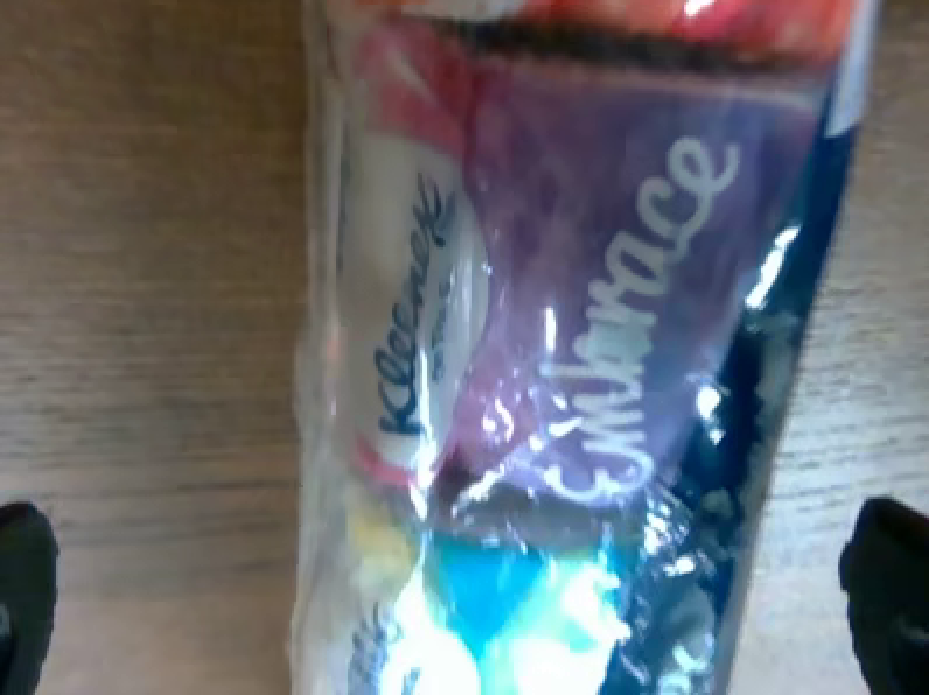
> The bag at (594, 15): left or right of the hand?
right
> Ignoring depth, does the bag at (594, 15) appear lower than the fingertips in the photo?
no
